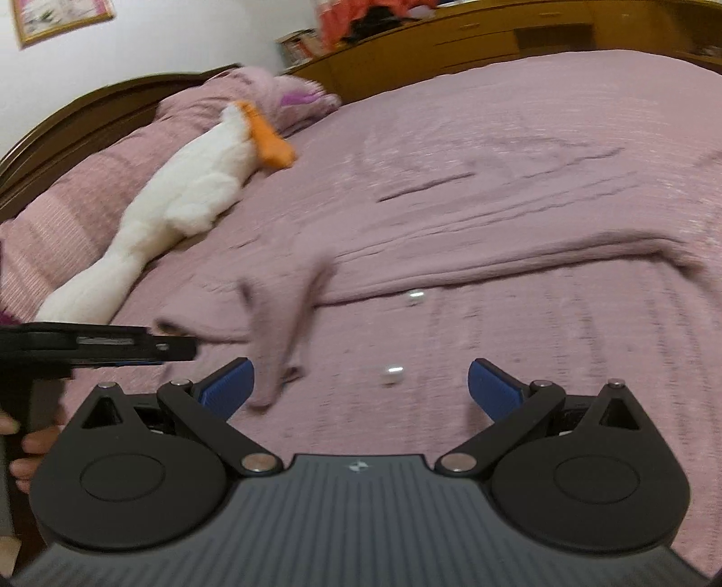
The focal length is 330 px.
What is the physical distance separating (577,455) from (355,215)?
375 millimetres

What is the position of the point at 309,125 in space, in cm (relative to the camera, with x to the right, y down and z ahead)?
(-21.9, -69.3, 135.8)

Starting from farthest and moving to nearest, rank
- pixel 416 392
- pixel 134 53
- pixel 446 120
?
pixel 134 53, pixel 446 120, pixel 416 392

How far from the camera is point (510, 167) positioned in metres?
0.346

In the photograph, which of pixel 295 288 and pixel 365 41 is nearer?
pixel 295 288

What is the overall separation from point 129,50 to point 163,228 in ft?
4.728

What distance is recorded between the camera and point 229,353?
0.917 feet

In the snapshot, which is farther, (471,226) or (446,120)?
(446,120)

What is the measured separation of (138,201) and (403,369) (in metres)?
0.743

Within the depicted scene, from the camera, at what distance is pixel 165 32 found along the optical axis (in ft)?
4.328

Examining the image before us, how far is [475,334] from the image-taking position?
19.8 centimetres

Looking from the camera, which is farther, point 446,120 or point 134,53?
point 134,53

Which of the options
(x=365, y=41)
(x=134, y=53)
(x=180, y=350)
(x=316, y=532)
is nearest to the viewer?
(x=316, y=532)

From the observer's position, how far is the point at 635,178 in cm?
22.6

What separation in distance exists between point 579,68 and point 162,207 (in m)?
1.200

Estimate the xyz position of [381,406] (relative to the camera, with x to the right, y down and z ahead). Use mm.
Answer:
(13, 71, 184)

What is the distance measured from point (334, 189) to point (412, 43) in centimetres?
202.2

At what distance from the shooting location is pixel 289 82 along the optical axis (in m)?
1.327

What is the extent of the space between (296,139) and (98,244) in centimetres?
77.9

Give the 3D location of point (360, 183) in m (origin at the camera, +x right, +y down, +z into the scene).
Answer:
(0.002, -0.154, 0.502)

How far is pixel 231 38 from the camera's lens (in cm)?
181.2

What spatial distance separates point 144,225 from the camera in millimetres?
619

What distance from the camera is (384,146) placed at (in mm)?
603
